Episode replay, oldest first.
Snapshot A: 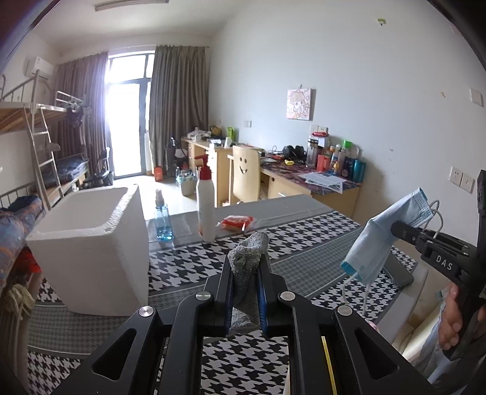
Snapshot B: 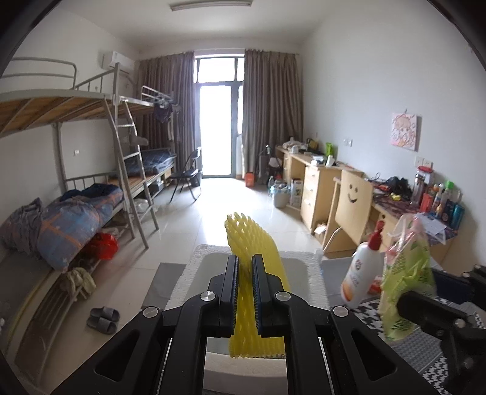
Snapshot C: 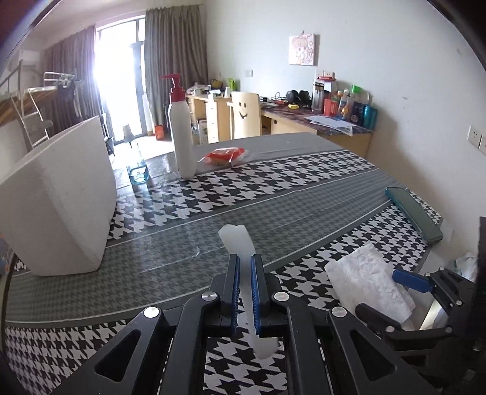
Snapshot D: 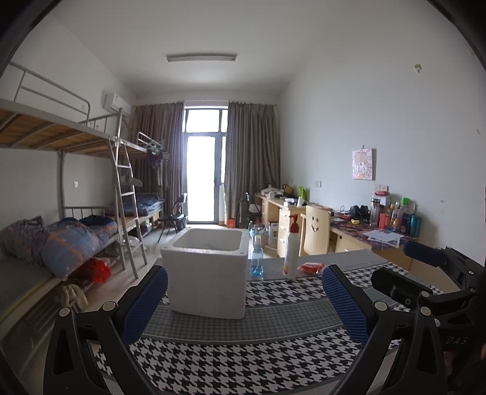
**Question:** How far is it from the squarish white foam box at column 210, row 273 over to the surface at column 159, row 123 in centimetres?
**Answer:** 407.7 cm

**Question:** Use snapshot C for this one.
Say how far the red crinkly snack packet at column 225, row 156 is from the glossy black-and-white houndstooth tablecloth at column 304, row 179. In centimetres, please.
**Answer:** 16.4 cm

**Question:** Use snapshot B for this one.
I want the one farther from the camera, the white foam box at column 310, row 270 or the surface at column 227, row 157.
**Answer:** the surface at column 227, row 157

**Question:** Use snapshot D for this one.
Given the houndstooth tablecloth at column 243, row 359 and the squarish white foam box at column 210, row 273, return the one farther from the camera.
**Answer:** the squarish white foam box

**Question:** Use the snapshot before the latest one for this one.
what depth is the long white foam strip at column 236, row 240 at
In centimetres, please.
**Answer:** 13.5 cm

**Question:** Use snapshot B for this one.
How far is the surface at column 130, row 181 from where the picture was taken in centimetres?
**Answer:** 211.4 cm

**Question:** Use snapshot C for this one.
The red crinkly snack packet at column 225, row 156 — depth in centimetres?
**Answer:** 36.9 cm

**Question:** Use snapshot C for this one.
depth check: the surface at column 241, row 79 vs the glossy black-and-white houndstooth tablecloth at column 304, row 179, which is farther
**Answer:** the surface at column 241, row 79

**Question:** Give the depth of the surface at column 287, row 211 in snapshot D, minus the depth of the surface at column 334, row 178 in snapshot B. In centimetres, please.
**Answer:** 73.8 cm

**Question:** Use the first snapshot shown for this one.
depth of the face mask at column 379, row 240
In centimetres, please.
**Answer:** 18.4 cm

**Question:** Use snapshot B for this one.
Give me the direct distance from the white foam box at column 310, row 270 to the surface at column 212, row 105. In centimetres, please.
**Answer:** 374.9 cm

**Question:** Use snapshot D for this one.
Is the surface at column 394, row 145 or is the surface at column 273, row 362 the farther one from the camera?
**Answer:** the surface at column 394, row 145

